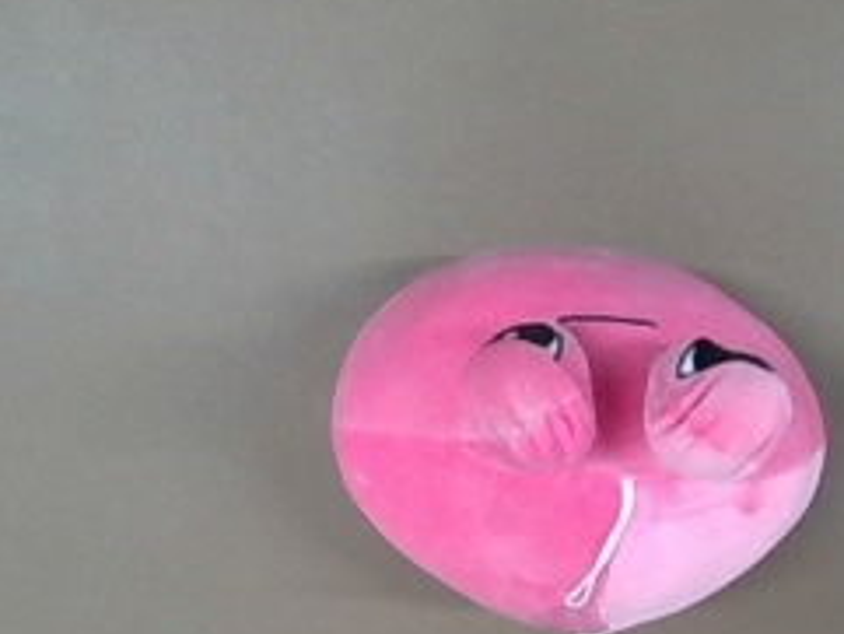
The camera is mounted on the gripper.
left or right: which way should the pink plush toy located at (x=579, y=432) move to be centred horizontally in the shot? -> left
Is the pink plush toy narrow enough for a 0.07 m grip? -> nope
